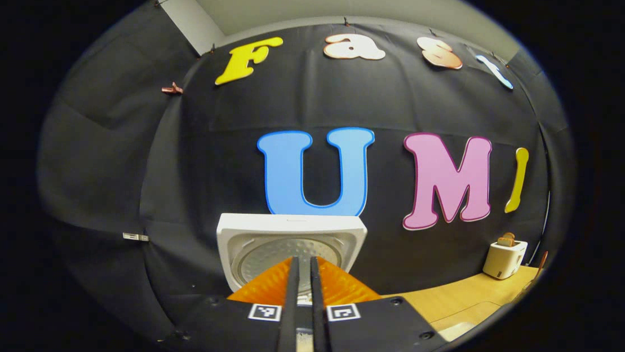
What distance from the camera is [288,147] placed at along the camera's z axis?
51.9 centimetres

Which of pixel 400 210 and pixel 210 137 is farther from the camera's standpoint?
pixel 210 137

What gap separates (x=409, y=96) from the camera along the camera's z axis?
46.6 cm

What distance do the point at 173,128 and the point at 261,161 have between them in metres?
0.464

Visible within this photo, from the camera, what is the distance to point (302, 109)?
1.751 feet

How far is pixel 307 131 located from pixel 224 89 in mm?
453

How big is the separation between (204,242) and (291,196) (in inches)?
15.48

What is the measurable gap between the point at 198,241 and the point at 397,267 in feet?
2.268

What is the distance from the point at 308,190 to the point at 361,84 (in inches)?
16.59

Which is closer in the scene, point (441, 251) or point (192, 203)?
point (441, 251)

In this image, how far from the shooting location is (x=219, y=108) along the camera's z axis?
0.595 meters

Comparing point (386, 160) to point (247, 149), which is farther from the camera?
point (247, 149)

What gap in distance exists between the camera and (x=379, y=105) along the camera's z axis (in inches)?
19.07

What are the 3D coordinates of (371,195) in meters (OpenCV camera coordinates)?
(0.159, 0.059, 0.466)

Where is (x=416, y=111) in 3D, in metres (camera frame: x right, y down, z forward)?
(0.321, -0.223, 0.456)

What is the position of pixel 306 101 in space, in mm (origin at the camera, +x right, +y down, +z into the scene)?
(-16, -271, 536)

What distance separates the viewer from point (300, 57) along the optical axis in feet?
1.893

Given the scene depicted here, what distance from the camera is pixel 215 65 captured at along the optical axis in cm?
64.6

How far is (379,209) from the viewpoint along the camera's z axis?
461 mm

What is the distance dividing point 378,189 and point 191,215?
631 mm

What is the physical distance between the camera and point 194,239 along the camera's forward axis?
51.8 cm
